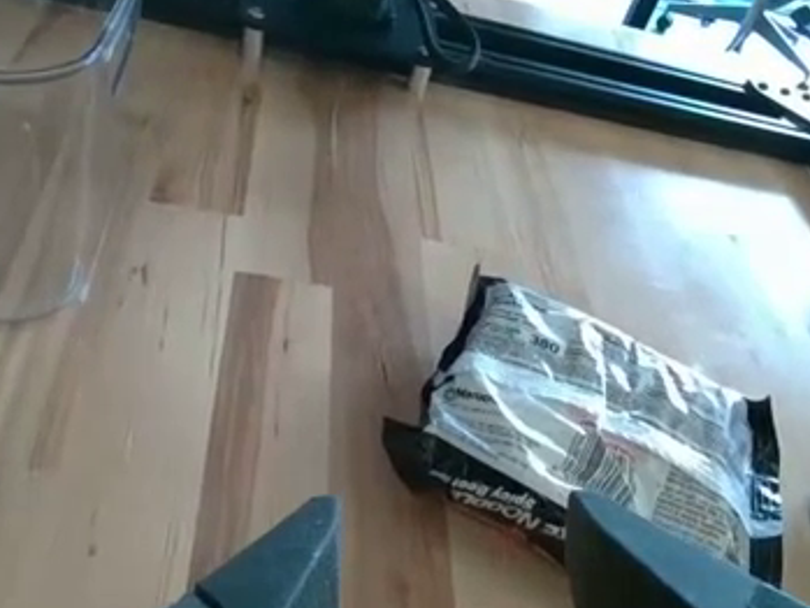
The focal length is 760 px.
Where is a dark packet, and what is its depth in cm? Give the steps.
Pixel: (560, 411)
Edge pixels: (435, 372), (779, 535)
Size in pixels = sqrt((779 - 435)^2 + (535 - 372)^2) = 381 px
True size: about 13.9 cm
Depth = focal length * true size / size in pixels = 760 * 13.9 / 381 = 27.7 cm
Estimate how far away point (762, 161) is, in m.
0.547
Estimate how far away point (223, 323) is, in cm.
31.1
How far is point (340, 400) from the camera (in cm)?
29.9
